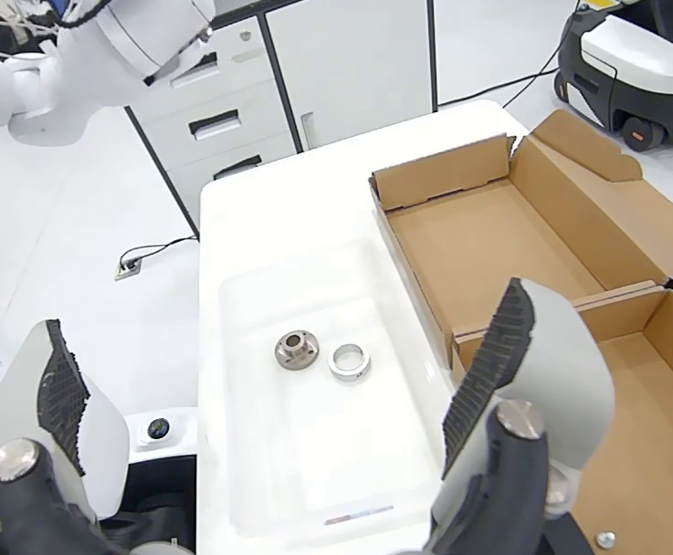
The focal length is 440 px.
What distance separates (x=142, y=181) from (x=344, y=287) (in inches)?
83.03

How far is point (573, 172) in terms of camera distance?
0.611 metres

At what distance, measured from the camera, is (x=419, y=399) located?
0.477m

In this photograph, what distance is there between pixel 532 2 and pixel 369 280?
3.052 m

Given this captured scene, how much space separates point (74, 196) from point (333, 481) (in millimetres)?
2573

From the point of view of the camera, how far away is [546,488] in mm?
74

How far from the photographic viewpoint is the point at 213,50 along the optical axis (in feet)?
3.090

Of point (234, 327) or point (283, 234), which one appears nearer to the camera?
point (234, 327)

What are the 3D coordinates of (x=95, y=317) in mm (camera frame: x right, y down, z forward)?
(-983, 159, 1686)

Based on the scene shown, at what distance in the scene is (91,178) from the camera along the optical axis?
98.68 inches

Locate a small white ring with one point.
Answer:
[351, 363]

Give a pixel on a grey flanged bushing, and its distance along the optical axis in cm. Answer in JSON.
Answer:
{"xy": [296, 351], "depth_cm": 53.2}

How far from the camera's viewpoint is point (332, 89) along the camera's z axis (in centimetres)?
107.1

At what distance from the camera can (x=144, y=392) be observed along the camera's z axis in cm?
137.9

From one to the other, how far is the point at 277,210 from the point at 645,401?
1.899 ft

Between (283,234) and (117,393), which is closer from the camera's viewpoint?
(283,234)

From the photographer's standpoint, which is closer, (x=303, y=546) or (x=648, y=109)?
(x=303, y=546)

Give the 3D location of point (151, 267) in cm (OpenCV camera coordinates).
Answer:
(-80.1, -4.2, 181.1)

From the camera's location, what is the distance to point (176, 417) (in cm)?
87.8
